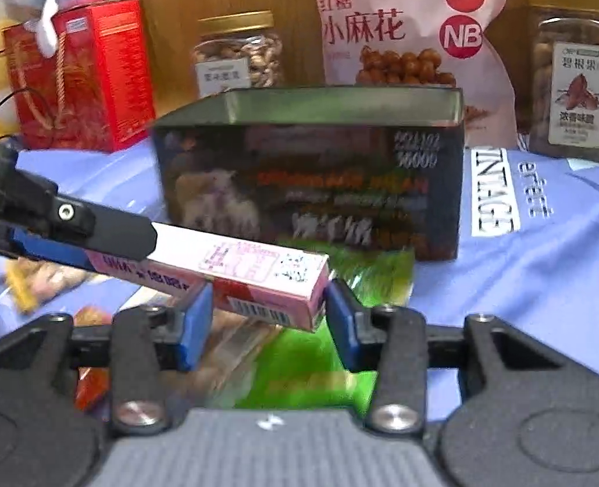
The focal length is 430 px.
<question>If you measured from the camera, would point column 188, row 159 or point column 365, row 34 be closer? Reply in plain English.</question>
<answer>It's point column 188, row 159.</answer>
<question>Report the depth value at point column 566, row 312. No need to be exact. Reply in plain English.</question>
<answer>Close to 192 millimeters.</answer>
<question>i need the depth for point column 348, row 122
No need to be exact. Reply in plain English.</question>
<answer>226 millimeters or so.</answer>
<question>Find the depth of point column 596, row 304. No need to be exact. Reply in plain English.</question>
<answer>It's 192 millimeters away.</answer>
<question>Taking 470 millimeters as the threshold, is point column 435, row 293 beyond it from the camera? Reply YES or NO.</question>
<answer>NO</answer>
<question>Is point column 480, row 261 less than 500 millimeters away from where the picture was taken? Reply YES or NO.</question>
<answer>YES</answer>
